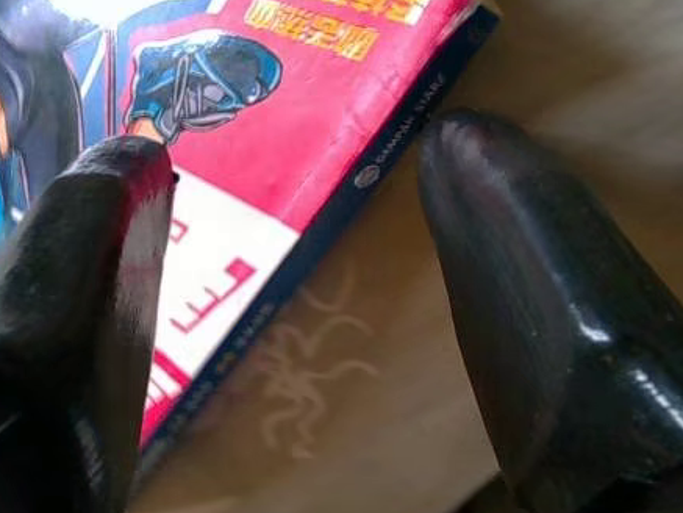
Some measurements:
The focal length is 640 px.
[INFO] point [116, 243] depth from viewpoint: 63 mm
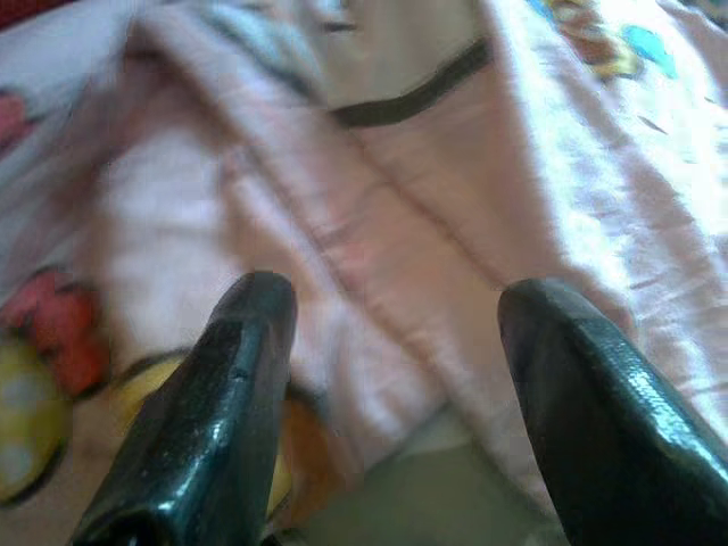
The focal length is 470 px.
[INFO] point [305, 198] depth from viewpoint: 183 mm
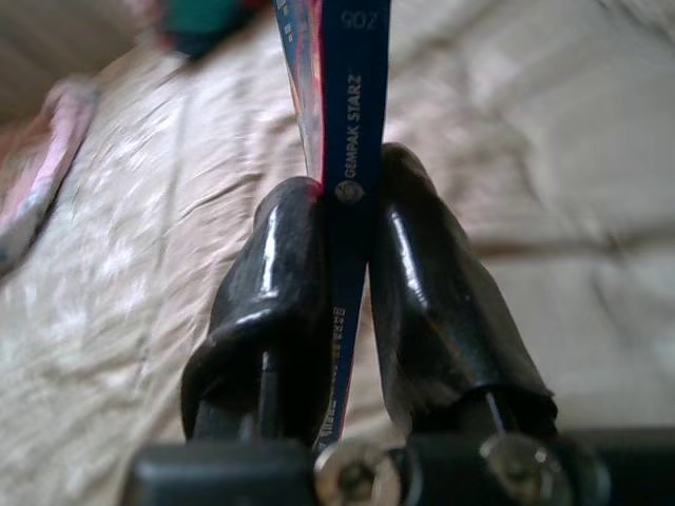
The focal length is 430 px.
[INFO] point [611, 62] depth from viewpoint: 359 mm
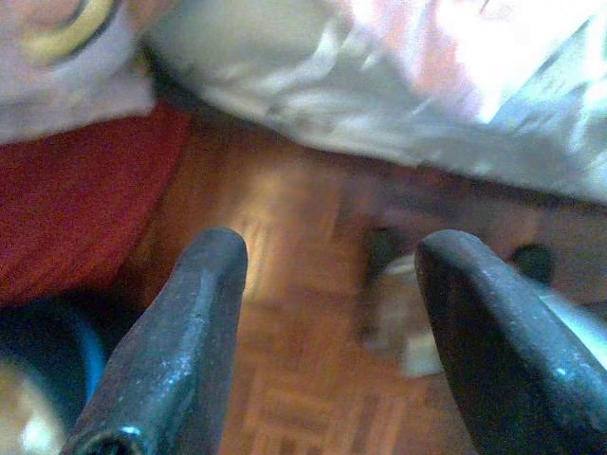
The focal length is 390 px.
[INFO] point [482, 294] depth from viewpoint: 70 mm
